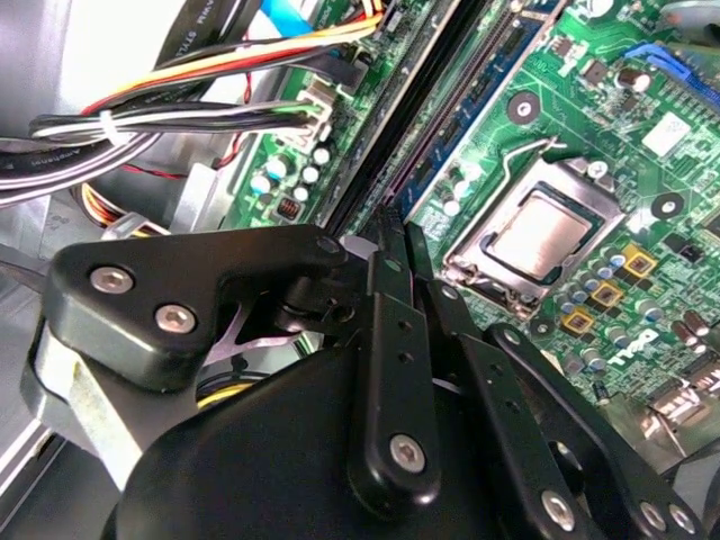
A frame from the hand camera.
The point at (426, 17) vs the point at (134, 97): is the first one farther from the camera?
Yes
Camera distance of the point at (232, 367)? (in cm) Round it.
25
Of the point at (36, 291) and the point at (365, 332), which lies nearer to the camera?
point at (365, 332)
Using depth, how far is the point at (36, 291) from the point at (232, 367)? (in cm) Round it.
12
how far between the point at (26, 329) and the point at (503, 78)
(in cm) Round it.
18
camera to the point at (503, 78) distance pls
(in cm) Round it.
16
